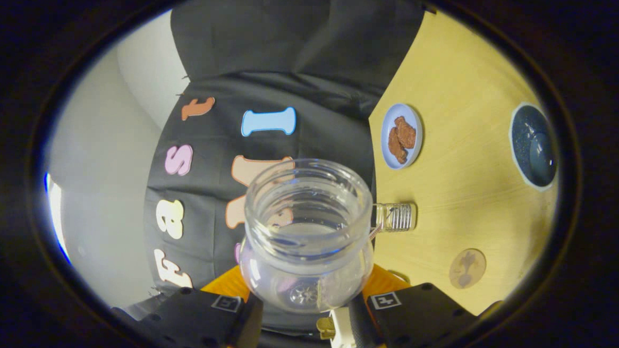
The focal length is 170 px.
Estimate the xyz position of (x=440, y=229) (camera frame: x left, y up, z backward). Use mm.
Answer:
(-265, -121, -259)

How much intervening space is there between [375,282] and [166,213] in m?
1.06

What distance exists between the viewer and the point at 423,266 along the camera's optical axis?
0.870ft

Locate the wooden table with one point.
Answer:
(463,202)

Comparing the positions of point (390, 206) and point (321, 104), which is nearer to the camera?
point (390, 206)

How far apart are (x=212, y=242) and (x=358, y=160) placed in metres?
0.79

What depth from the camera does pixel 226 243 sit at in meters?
0.64

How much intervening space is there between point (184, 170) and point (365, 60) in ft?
4.12

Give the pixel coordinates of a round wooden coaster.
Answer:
(467, 268)

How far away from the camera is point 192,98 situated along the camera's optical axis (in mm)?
1032

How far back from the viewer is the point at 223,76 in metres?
1.02

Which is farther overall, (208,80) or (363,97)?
(208,80)

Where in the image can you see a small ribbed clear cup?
[395, 218]

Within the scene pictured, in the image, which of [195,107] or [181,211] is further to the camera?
[195,107]

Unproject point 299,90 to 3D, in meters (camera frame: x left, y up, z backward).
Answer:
(0.059, 0.572, -0.927)

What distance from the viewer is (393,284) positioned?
7.8cm

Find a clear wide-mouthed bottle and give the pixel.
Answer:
(308, 238)

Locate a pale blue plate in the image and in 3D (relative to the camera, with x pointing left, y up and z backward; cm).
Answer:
(400,135), at (-26.1, 13.1, -44.2)

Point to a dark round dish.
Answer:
(533, 146)

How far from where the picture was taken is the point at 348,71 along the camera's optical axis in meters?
0.87

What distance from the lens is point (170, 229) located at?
0.67 m

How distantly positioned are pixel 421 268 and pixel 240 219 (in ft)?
2.22

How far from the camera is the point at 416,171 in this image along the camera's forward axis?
38.4 cm
